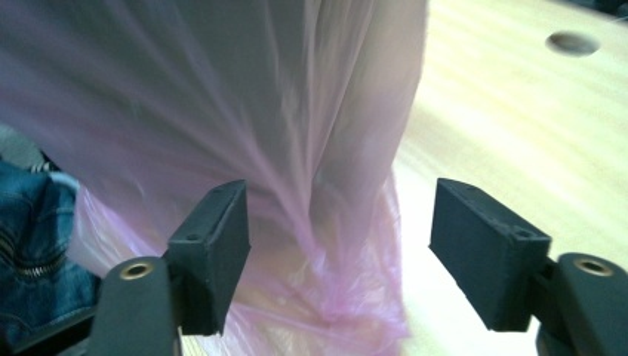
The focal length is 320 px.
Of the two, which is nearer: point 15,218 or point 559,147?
point 15,218

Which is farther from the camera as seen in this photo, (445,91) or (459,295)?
(445,91)

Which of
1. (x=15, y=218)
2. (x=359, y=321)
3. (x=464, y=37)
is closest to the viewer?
(x=359, y=321)

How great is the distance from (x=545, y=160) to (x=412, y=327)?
183 mm

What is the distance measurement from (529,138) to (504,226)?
258 mm

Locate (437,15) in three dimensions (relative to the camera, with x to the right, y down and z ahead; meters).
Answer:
(0.164, -0.214, 0.423)

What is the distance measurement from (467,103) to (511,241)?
11.09 inches

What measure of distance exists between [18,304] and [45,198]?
9.6 cm

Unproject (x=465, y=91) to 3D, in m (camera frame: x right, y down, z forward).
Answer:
(0.154, -0.088, 0.325)

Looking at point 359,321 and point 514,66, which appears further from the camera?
point 514,66

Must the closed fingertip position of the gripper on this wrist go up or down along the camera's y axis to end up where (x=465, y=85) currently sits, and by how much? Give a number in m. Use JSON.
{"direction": "up", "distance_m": 0.102}

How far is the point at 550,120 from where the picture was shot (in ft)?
0.96

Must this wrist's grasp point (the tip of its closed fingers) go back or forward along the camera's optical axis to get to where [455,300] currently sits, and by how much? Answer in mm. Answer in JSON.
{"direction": "forward", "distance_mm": 88}

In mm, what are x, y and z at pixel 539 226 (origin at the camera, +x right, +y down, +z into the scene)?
(161, 35, 228)

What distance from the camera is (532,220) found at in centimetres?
23.1

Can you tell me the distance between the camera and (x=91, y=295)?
235 millimetres

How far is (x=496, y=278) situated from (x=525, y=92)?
12.49 inches

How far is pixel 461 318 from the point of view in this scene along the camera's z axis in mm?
193

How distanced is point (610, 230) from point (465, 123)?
0.13 m

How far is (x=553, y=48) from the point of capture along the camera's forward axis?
0.36 m

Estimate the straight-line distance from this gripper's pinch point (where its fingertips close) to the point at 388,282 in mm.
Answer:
116

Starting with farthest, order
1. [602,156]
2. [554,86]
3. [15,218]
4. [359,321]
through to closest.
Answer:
1. [554,86]
2. [602,156]
3. [15,218]
4. [359,321]

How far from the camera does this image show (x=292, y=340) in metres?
0.19

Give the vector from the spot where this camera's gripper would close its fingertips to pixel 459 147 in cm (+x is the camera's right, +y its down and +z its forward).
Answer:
(11.8, -3.3, 16.5)

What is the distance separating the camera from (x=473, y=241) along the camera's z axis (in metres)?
0.08

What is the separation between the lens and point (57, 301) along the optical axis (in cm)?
23.0

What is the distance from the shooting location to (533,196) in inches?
9.58
